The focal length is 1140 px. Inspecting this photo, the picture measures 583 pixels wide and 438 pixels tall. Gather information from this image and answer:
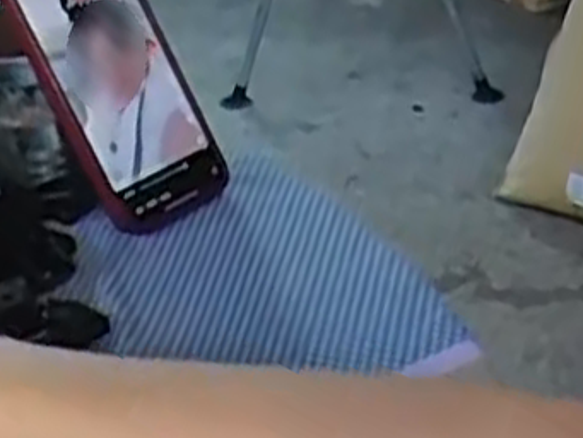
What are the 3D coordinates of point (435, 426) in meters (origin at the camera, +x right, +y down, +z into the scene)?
(0.039, 0.057, 0.309)

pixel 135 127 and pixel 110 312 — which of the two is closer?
pixel 110 312

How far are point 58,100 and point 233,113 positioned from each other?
2318mm

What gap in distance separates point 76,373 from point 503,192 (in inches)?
79.62

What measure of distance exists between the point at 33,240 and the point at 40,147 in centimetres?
9.9

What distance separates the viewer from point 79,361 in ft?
1.14

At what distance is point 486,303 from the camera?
1955mm

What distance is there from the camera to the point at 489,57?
288.9 cm

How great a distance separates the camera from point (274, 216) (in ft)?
2.03

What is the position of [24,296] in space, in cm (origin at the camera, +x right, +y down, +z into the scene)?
(-12.0, 3.5, 53.3)

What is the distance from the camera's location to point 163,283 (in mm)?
580

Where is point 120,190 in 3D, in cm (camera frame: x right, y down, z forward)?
(-8.9, -1.5, 60.8)

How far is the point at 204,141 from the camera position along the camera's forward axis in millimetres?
640

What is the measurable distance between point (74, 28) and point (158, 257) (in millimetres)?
128

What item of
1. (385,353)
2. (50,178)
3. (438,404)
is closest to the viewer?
(438,404)

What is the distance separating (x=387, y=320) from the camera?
1.797 ft

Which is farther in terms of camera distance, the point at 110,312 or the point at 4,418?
the point at 110,312

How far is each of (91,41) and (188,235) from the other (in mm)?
114

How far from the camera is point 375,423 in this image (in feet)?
1.03

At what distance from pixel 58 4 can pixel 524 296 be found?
1.48 metres

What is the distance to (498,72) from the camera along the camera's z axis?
2.84 meters

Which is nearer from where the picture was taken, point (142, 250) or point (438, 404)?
point (438, 404)

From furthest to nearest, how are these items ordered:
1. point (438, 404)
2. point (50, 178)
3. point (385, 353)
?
1. point (50, 178)
2. point (385, 353)
3. point (438, 404)
